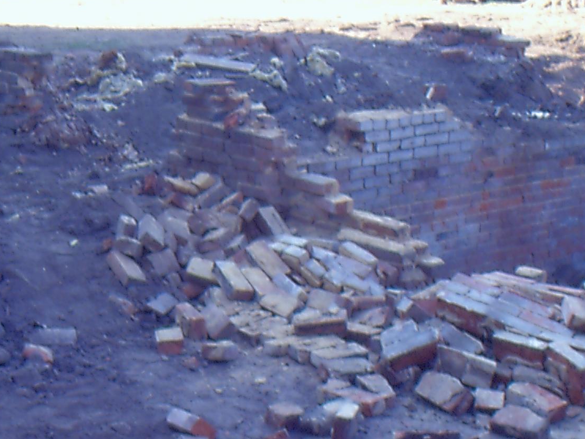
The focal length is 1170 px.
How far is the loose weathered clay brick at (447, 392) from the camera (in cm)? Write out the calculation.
Opposite edges: (418, 379), (471, 405)
Physical size ≈ 32.9 cm
Size in pixels = √((471 - 418)² + (405 - 379)²) = 59 px
Depth = focal length · physical size / size in pixels = 1170 · 32.9 / 59 = 652.4 cm
